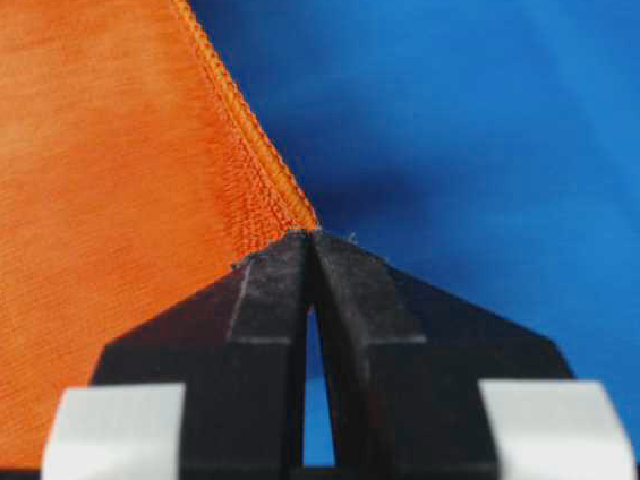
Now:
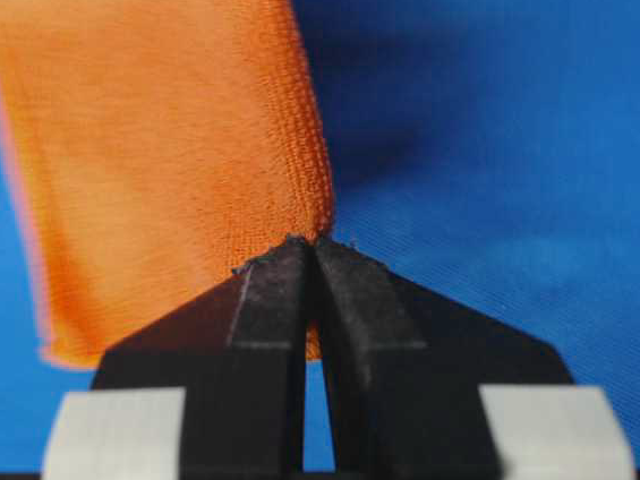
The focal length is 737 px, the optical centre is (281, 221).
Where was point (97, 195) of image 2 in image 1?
out of view
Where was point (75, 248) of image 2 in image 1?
out of view
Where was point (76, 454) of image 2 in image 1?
on the gripper
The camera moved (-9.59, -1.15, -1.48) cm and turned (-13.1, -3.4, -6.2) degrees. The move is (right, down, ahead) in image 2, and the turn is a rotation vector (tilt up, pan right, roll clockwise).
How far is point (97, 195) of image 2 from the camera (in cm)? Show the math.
In image 1: out of view, so can't triangulate
Depth: about 23.1 cm
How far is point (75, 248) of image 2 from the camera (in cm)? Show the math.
In image 1: out of view, so can't triangulate
Depth: about 23.2 cm
